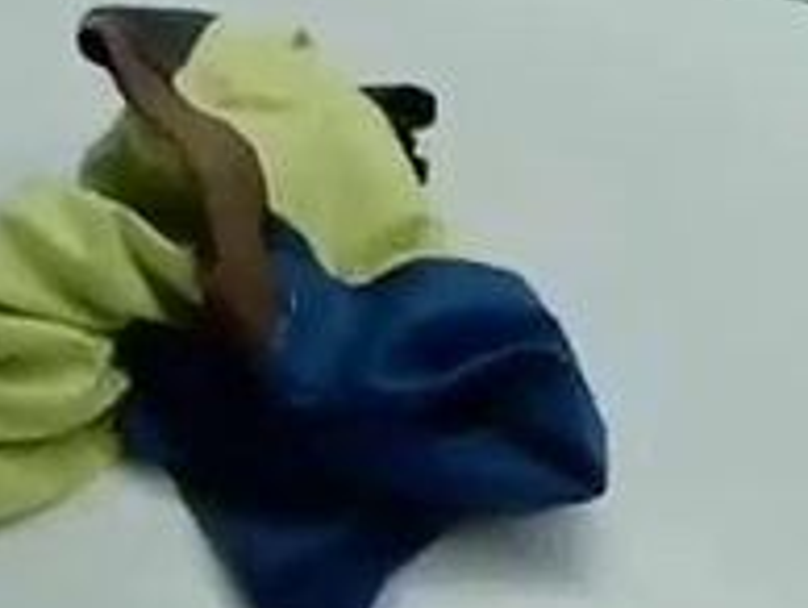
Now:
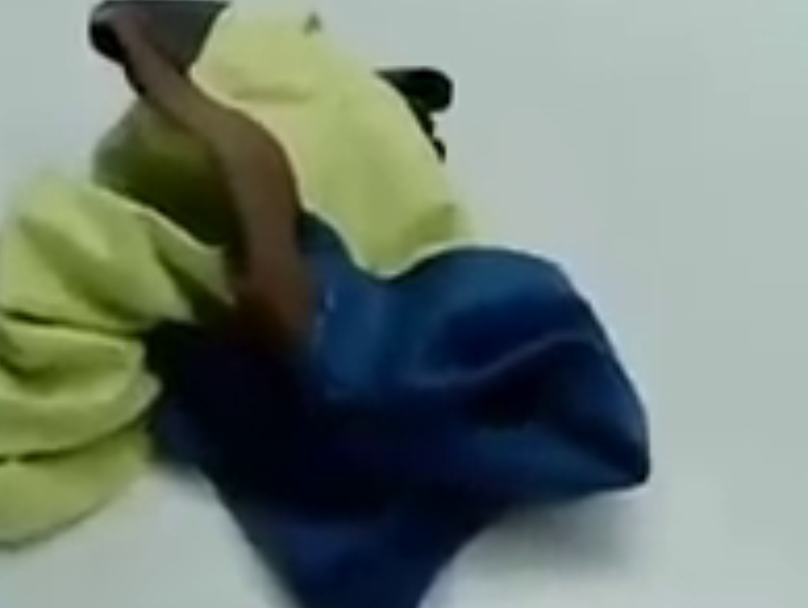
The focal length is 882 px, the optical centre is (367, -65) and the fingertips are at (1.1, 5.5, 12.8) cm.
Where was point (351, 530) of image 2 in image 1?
[308, 534]
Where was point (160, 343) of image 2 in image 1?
[129, 341]
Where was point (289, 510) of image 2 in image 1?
[249, 511]
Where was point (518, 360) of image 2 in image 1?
[478, 367]
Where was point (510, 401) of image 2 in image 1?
[467, 408]
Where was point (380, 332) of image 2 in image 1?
[345, 337]
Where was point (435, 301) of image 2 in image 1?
[400, 309]
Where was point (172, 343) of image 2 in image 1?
[142, 341]
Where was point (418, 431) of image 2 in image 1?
[379, 437]
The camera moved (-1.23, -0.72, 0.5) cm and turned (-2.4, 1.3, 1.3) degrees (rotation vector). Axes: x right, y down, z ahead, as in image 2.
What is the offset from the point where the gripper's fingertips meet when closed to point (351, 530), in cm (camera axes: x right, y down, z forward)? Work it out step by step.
Same point in image 1: (308, 534)
Lens distortion: too large to triangulate
Estimated depth ≈ 18.8 cm
Right of the camera ≈ -0.4 cm
Down from the camera ≈ 15.2 cm
Offset = (right, down, depth) - fingertips = (-0.4, 15.2, 18.8) - (1.1, 5.5, 12.8) = (-1.5, 9.7, 6.0) cm
Would closing now pinch that exact spot? no
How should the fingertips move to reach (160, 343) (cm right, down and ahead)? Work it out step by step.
Same point in image 1: (129, 341)
Lens distortion: too large to triangulate
Estimated depth ≈ 23.8 cm
Right of the camera ≈ -6.2 cm
Down from the camera ≈ 12.2 cm
Offset = (right, down, depth) - fingertips = (-6.2, 12.2, 23.8) - (1.1, 5.5, 12.8) = (-7.3, 6.7, 11.0) cm
Would closing now pinch that exact spot? no
